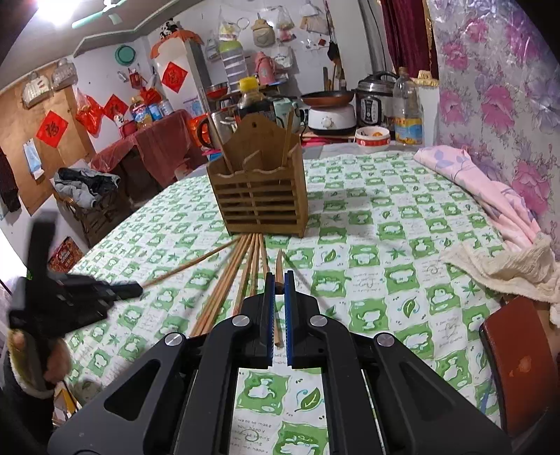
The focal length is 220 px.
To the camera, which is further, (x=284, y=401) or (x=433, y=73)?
(x=433, y=73)

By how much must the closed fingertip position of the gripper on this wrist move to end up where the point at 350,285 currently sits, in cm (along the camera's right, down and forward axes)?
(8.4, 3.8, 11.7)

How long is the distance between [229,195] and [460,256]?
0.370 meters

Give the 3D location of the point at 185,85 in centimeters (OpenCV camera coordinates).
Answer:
(-112.0, -164.3, 198.1)

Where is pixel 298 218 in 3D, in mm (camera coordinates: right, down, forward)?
(28, -9, 334)

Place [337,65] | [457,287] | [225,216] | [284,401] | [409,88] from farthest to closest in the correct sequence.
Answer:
[337,65]
[409,88]
[225,216]
[457,287]
[284,401]

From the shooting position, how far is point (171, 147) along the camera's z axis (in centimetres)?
181.3

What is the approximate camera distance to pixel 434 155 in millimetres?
434

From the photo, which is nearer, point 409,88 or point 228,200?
point 228,200

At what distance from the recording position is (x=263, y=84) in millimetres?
1847

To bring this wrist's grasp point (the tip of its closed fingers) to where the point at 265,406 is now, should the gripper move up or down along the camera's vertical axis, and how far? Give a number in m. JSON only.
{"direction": "down", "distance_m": 0.130}

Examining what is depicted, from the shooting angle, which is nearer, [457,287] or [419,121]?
[457,287]

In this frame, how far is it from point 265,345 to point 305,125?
1.080 m

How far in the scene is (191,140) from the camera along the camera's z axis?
204.0cm

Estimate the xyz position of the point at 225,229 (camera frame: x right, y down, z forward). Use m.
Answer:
(-0.107, 0.010, 0.416)

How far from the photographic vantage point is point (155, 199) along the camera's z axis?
68.9cm

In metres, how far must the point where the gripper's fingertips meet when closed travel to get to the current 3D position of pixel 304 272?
0.157

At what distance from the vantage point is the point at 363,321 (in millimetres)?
201

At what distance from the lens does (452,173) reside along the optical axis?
0.363 meters

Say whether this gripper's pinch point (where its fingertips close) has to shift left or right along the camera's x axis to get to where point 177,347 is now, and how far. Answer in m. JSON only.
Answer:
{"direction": "left", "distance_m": 0.037}

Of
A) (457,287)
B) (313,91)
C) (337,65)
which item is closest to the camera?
(457,287)

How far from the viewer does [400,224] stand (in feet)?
1.037

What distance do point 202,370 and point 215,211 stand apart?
0.464m

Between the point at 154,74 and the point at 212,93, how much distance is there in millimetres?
1343

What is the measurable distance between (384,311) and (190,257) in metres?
0.317

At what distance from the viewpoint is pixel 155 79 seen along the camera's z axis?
2.146 m

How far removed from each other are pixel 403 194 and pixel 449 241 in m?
0.162
